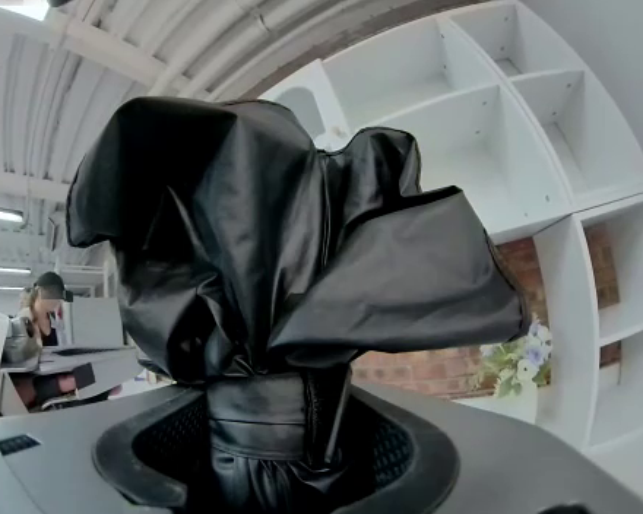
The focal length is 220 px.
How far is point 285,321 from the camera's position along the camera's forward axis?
73 millimetres

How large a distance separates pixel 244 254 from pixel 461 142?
2.537 ft

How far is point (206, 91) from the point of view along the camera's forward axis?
1.03m

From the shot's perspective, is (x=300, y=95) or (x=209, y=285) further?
(x=300, y=95)

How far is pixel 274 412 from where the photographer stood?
7.3 cm

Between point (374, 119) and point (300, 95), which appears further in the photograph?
point (374, 119)

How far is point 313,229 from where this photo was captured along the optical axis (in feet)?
0.26

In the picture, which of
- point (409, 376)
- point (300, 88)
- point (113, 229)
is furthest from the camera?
point (409, 376)

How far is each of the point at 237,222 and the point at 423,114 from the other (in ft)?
1.95

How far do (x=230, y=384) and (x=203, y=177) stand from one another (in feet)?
0.27

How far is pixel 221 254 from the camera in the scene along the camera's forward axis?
71mm

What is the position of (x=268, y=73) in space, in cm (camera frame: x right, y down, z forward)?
(-27.2, -109.8, 108.3)

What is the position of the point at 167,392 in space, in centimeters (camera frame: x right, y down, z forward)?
(-6.1, 5.6, 6.8)

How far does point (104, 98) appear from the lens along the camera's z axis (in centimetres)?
95.3

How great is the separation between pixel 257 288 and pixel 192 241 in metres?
0.03

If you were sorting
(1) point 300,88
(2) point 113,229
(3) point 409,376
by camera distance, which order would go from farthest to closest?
(3) point 409,376 → (1) point 300,88 → (2) point 113,229

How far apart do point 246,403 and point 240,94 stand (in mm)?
1596

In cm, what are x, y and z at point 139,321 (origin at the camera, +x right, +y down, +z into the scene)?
(-6.9, 2.5, 6.5)

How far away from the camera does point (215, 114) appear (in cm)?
6.4

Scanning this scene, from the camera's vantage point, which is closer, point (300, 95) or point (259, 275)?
point (259, 275)

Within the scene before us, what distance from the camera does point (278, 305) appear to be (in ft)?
0.25

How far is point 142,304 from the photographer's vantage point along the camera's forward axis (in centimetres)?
6.7

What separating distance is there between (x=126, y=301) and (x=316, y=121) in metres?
0.62
